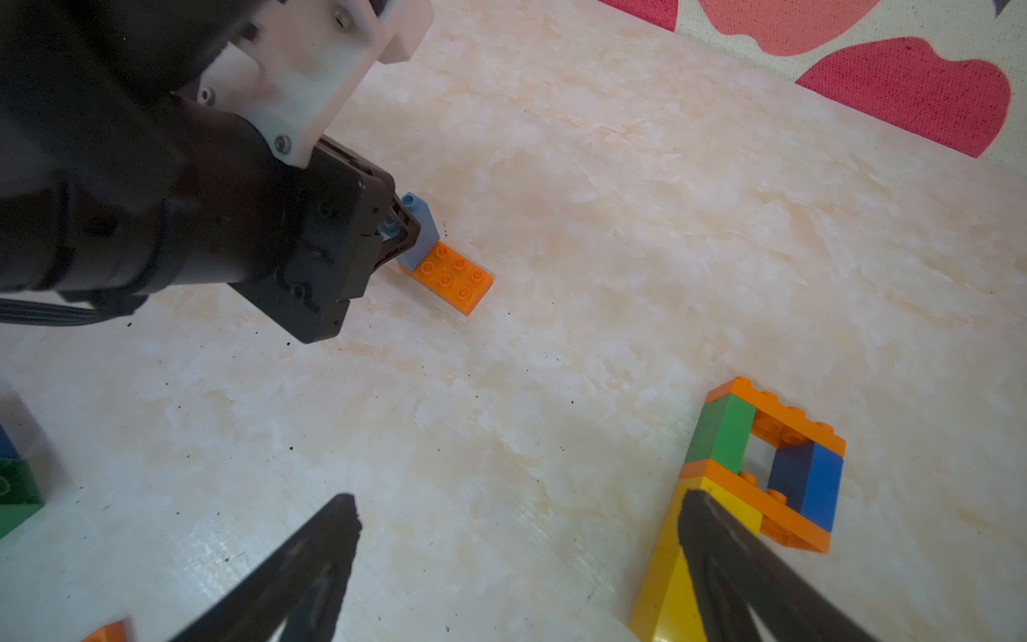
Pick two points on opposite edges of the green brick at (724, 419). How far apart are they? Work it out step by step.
Physical size ≈ 3.8 cm
Opposite edges: (713, 459), (732, 395)
Size in the image = √((732 − 713)² + (459 − 395)²) = 67 px
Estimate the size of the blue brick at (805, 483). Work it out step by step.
Physical size ≈ 3.7 cm
Opposite edges: (798, 512), (816, 444)
Size in the image = √((816 − 798)² + (512 − 444)²) = 70 px
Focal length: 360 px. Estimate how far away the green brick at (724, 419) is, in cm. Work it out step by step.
Distance from the camera = focal length × physical size / size in the image = 360 × 3.8 / 67 = 20.4 cm
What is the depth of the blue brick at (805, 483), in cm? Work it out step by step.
Distance from the camera = focal length × physical size / size in the image = 360 × 3.7 / 70 = 19.0 cm
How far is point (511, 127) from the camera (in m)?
0.343
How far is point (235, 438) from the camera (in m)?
0.217
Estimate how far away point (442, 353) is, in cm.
24.5
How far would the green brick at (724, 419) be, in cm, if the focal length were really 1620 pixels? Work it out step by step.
Distance from the camera = focal length × physical size / size in the image = 1620 × 3.8 / 67 = 91.9 cm
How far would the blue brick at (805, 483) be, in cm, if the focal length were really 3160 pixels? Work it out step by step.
Distance from the camera = focal length × physical size / size in the image = 3160 × 3.7 / 70 = 167.0 cm
